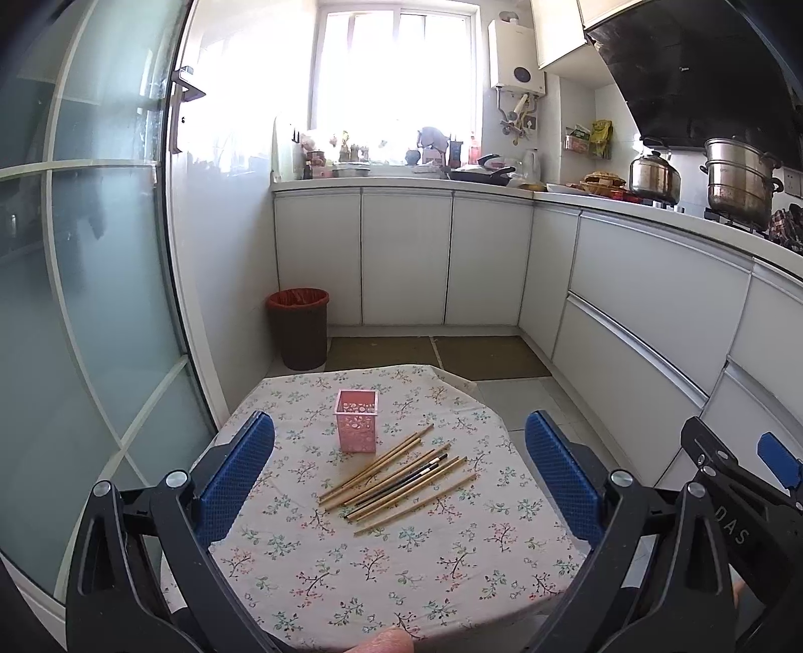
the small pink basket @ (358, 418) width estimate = 70 mm
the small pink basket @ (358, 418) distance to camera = 523 mm
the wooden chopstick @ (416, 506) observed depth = 447 mm
